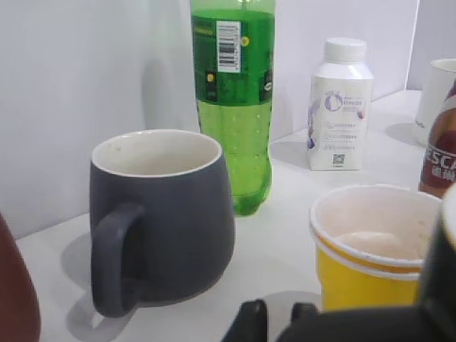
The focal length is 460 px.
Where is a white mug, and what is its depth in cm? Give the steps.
Position in the image: (442, 75)
Opposite edges: (419, 142), (447, 59)
Apparent span = sqrt((447 - 419)**2 + (142 - 59)**2) = 88 px
Physical span ~ 10.1 cm
Distance from the camera = focal length * physical span / apparent span = 460 * 10.1 / 88 = 52.8 cm
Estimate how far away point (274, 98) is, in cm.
52.8
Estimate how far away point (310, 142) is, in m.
0.467
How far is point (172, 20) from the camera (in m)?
0.400
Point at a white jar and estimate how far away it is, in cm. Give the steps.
Position in the image: (341, 82)
Opposite edges: (332, 169), (347, 39)
Apparent span = sqrt((347 - 332)**2 + (169 - 39)**2) = 131 px
Physical span ~ 12.4 cm
Distance from the camera = focal length * physical span / apparent span = 460 * 12.4 / 131 = 43.5 cm
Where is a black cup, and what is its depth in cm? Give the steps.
Position in the image: (160, 208)
Opposite edges: (91, 224), (233, 221)
Apparent span = sqrt((233 - 91)**2 + (224 - 221)**2) = 142 px
Physical span ~ 8.5 cm
Distance from the camera = focal length * physical span / apparent span = 460 * 8.5 / 142 = 27.5 cm
